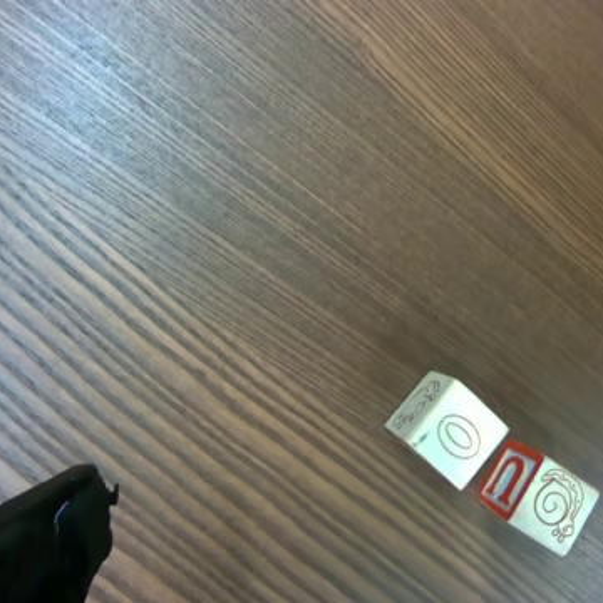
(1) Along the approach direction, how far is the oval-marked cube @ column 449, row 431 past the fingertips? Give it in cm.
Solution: Approx. 8.7 cm.
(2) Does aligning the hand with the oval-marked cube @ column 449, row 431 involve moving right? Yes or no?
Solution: Yes.
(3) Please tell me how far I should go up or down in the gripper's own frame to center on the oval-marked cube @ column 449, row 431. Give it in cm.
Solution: 5.7 cm down.
